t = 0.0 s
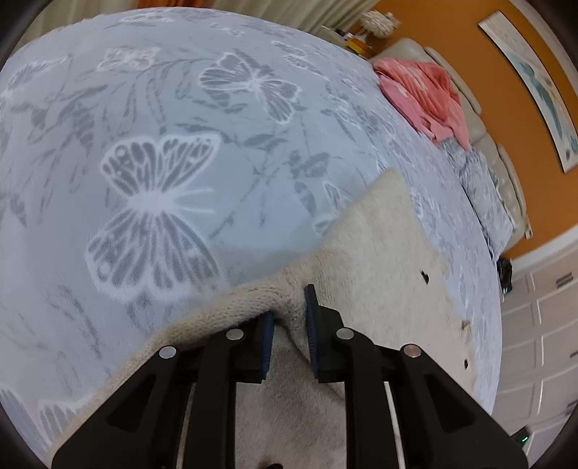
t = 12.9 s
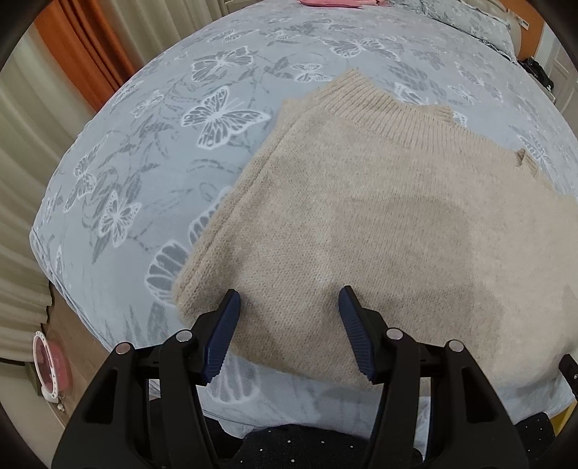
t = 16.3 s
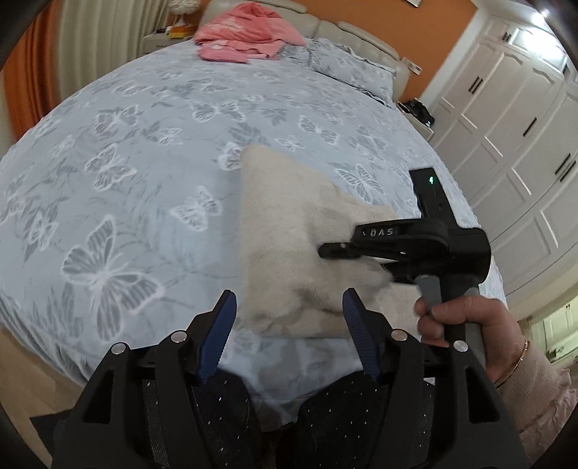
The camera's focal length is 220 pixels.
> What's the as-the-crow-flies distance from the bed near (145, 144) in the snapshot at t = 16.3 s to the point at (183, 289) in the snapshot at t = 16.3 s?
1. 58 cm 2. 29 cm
2
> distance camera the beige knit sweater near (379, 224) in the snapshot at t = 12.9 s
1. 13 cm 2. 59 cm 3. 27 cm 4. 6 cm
1
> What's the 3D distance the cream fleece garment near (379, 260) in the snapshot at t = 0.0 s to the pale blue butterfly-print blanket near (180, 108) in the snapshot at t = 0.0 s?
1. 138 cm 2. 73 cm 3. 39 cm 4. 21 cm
4
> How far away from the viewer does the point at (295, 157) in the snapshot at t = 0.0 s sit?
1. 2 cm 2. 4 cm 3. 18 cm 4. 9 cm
3
